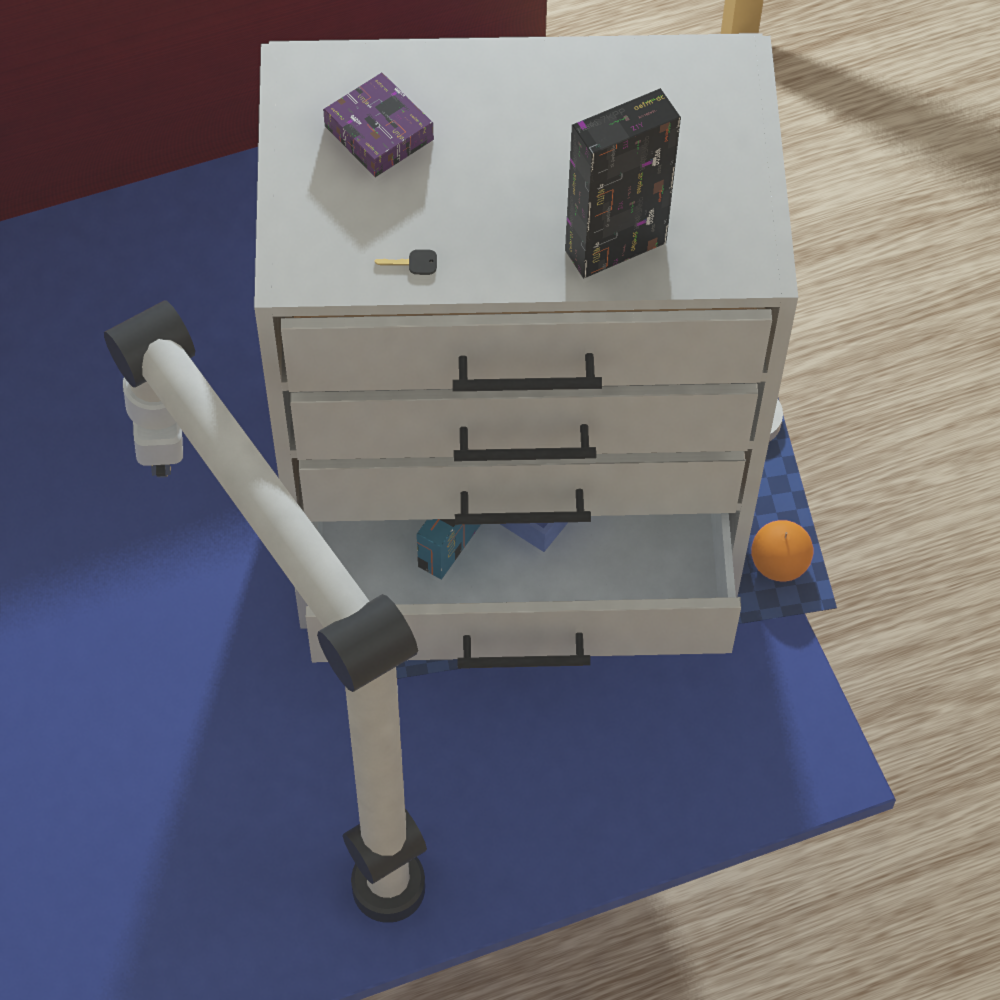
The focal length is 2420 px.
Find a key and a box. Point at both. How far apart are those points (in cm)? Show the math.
Key: at (415, 262), depth ~ 217.1 cm
Box: at (378, 124), depth ~ 221.8 cm
Gap across the image ~ 13.6 cm
Depth gap = 221.8 - 217.1 = 4.7 cm
Total distance = sqrt(gap across the image**2 + depth gap**2) = sqrt(13.6**2 + 4.7**2) = 14.4 cm
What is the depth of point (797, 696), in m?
2.672
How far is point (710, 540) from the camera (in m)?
2.603
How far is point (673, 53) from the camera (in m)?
2.296
